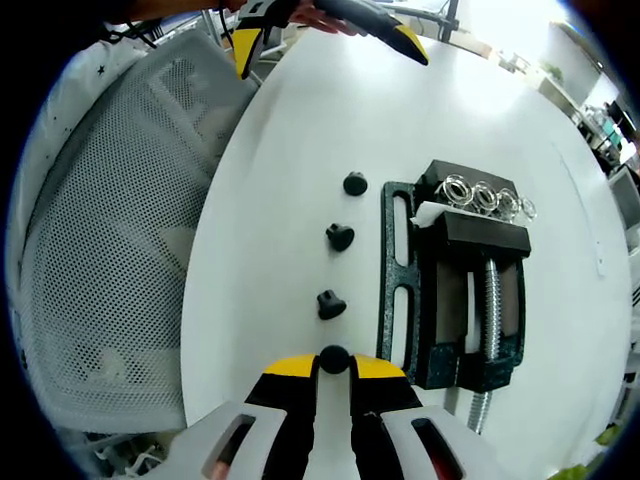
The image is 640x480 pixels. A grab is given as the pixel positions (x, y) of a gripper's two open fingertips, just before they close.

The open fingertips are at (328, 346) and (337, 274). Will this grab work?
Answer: No

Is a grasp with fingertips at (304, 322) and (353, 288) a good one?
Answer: Yes

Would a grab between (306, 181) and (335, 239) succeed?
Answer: No

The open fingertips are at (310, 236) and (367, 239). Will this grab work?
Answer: Yes

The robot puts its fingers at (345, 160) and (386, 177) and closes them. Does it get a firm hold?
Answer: No

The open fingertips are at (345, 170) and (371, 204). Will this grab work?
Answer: Yes

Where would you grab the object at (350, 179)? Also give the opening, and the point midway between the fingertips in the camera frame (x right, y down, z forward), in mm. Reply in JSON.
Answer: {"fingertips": [[330, 184], [380, 191]], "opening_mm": 41, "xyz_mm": [20, -53, 162]}

